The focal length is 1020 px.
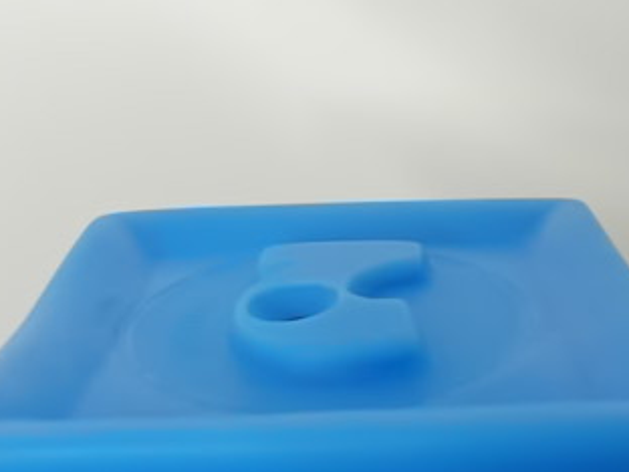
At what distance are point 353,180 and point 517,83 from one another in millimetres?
38

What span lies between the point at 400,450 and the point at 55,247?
0.160m

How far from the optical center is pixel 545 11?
199 millimetres

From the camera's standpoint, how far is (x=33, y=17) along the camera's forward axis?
0.204 metres

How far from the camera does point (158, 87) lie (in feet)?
0.677

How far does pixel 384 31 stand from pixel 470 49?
1.8 centimetres

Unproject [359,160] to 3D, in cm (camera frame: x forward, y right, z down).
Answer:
(20.9, 0.9, -1.6)

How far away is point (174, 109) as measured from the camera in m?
0.207

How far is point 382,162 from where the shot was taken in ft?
0.684

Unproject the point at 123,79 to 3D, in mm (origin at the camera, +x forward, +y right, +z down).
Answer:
(206, -38, -31)

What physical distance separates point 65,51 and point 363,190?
0.065 meters

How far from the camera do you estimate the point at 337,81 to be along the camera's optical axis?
0.671 ft

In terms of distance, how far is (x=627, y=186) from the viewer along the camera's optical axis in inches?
8.19

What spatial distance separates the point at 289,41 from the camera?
0.203 metres

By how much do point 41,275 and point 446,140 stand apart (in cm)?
9.0

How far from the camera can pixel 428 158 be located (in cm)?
20.8

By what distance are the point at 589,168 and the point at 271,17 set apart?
7.1 cm

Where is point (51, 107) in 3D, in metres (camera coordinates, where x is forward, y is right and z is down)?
(0.209, -0.053, -0.026)
